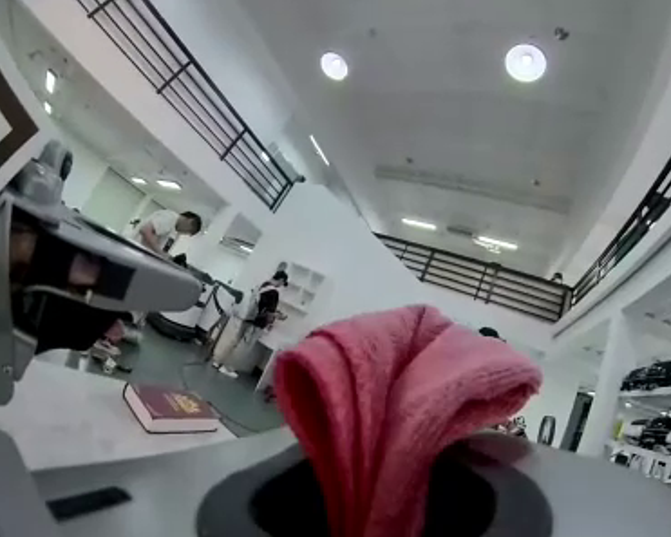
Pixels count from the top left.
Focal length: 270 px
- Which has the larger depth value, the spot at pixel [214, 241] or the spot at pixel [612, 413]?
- The spot at pixel [214, 241].
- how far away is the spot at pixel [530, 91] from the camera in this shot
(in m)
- 2.98 meters.
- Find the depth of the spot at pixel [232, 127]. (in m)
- 4.28 meters.
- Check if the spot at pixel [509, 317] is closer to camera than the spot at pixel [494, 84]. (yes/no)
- No.
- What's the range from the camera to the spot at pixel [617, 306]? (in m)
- 1.83 meters.
